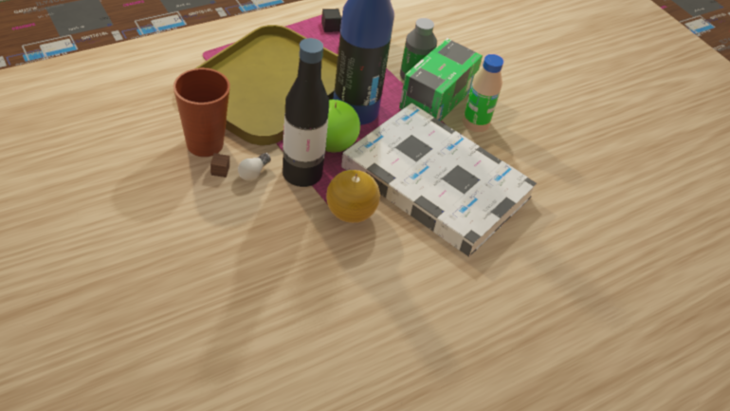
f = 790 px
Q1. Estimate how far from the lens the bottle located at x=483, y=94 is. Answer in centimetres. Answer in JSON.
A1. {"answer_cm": 121.2}

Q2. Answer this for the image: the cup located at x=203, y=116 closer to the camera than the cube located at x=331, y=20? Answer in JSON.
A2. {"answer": true}

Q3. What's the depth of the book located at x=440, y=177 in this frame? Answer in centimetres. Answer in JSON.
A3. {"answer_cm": 114.5}

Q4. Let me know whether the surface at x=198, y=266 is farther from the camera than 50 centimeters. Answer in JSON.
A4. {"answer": true}

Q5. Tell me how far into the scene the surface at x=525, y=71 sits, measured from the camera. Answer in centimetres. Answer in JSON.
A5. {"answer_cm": 138.9}

